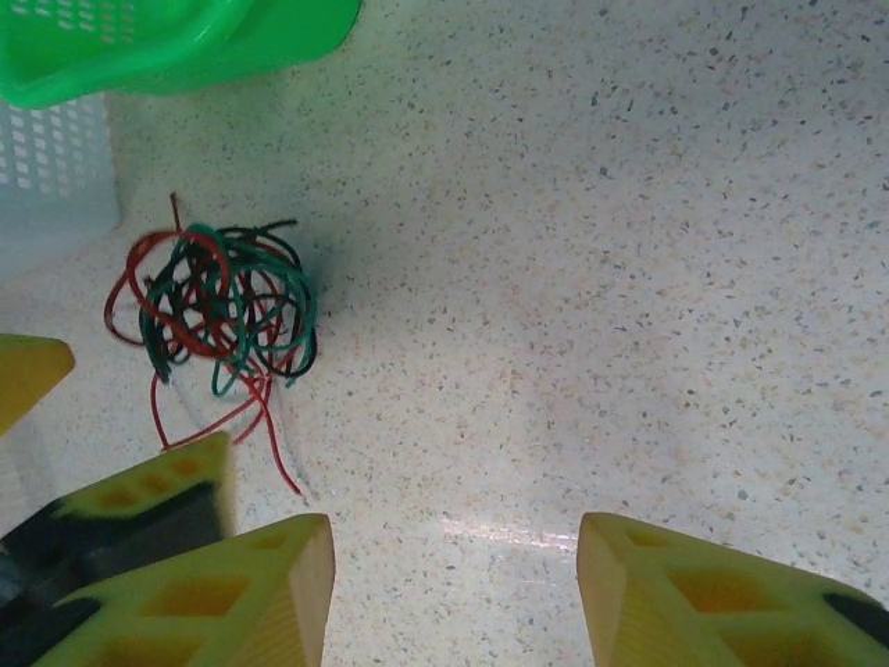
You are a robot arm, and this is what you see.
The white perforated basket @ column 57, row 167 would end up on which side, left or right, if the picture were turned through 360°?
Options: left | right
left
Sliding the camera sideways to get the white perforated basket @ column 57, row 167 out of the shot quickest, which way should it move, right or left?
Options: left | right
right
A puck slides from the green basket @ column 65, row 49 horizontally toward the right border of the image. Will it go over the image's central vertical line?
Options: no | yes
yes
